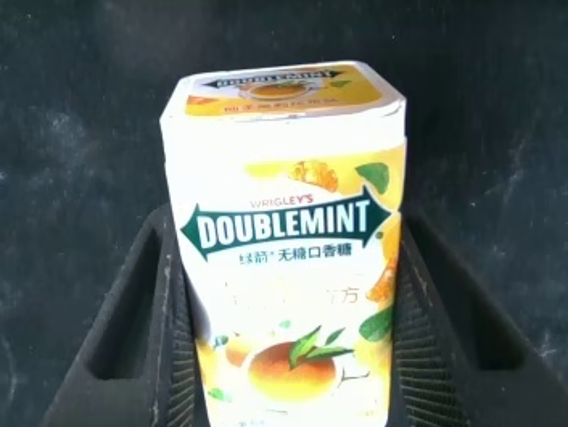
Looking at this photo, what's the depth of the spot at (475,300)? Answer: 92 mm
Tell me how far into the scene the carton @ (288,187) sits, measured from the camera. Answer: 91 mm
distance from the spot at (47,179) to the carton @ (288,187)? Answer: 64 mm
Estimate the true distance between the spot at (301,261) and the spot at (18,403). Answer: 107 mm
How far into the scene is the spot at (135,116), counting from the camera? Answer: 117 mm
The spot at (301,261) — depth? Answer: 97 mm
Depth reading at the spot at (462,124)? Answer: 129 mm
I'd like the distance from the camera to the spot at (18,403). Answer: 146 mm
